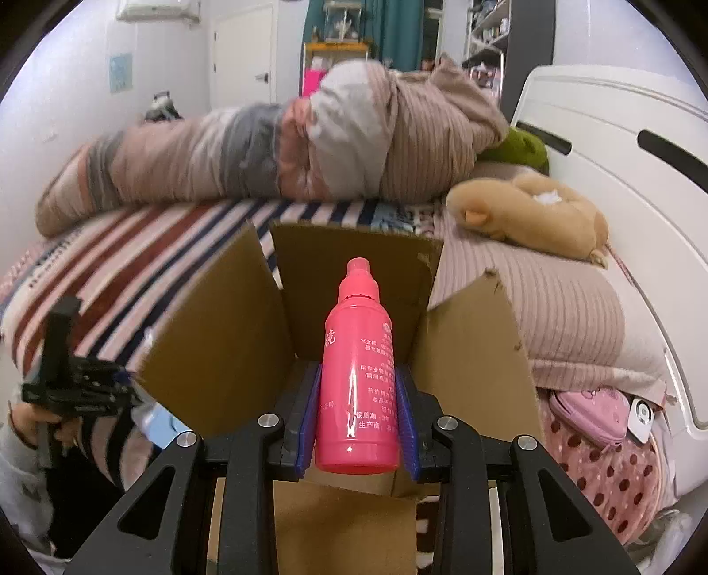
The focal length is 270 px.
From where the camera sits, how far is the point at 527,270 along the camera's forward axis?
31.5cm

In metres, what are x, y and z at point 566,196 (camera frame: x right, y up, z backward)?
(0.445, 0.219, -0.407)

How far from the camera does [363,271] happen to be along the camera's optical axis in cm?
13.9

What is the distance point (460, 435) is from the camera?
2.66 inches

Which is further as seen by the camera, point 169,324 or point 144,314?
point 144,314

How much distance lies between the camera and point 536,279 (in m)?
0.301

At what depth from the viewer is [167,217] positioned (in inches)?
22.83

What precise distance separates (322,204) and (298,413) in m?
0.620

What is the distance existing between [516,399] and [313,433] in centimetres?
10.5

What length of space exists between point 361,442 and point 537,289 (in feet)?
1.033

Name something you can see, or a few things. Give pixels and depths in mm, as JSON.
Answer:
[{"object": "open cardboard box", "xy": [317, 273], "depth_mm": 224}, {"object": "pink bottle", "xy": [358, 385], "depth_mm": 93}]

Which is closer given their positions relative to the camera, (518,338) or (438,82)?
(518,338)

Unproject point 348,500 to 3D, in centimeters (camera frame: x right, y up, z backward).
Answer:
(-0.2, -10.6, -11.8)

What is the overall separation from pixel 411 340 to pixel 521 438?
0.632 feet

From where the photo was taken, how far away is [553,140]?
64.3 cm

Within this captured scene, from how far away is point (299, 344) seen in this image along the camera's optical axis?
0.300 m

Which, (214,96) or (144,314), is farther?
(214,96)

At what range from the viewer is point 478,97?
17.86 inches
